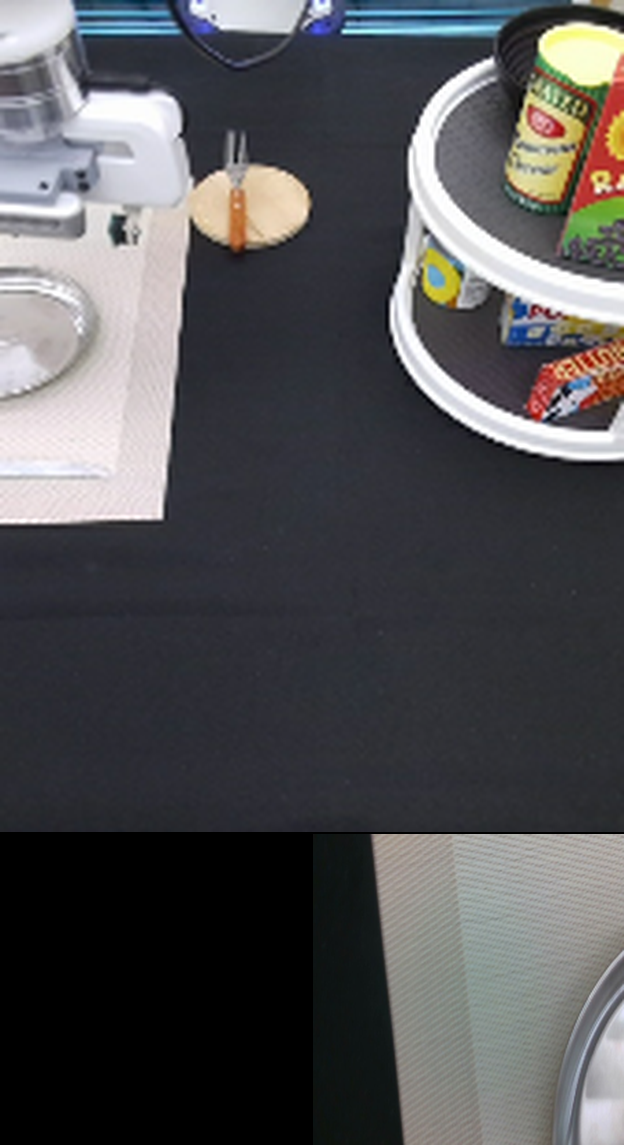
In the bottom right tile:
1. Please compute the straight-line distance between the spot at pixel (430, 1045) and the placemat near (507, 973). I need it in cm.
5.0 centimeters
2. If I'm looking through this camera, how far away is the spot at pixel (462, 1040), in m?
0.185 meters
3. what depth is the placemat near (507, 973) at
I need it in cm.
18.7 centimeters
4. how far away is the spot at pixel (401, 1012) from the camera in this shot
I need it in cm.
18.6 centimeters
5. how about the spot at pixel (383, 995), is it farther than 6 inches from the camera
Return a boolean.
true
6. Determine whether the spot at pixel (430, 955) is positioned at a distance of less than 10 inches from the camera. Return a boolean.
true
